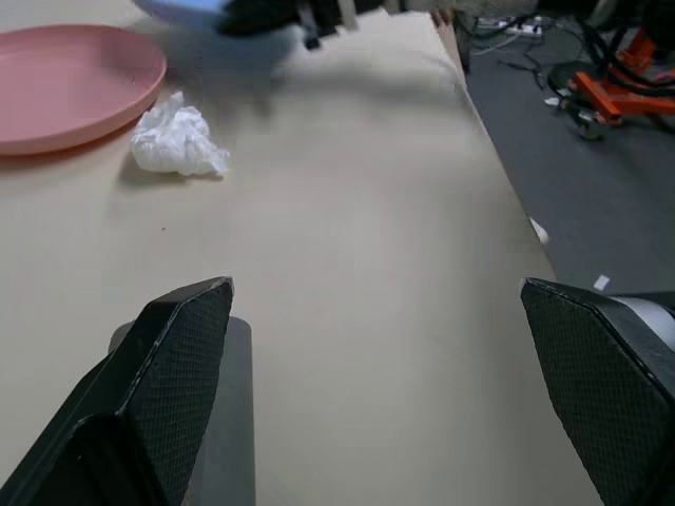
**Question:** Work out how far the point at (629, 420) is from the camera's viewpoint.
a. 21 cm b. 38 cm c. 6 cm d. 12 cm
**Answer:** c

**Question:** I need the actual distance from the point at (629, 420) to the point at (359, 95), not the on-screen one.
a. 69 cm b. 274 cm c. 138 cm d. 35 cm
**Answer:** d

**Question:** What's the depth to the point at (262, 174)?
a. 30 cm b. 20 cm
**Answer:** a

